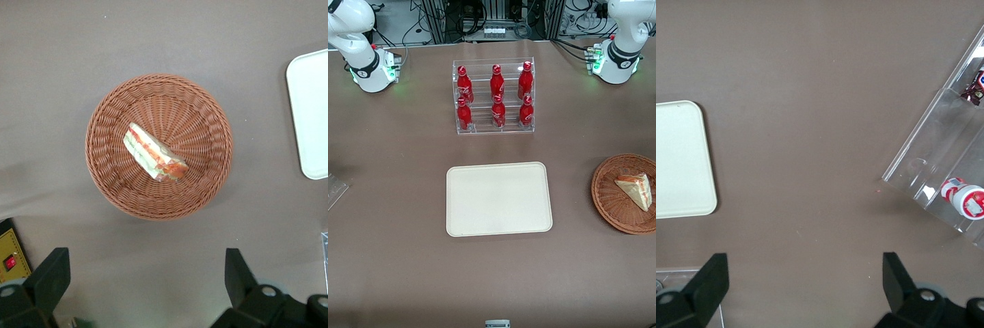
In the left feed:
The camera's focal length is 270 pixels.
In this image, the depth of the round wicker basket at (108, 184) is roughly 0.557 m.
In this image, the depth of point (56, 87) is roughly 0.565 m.
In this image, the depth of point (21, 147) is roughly 0.591 m.
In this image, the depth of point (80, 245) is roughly 0.630 m.
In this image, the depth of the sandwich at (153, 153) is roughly 0.475 m.
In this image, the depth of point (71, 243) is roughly 0.630 m.
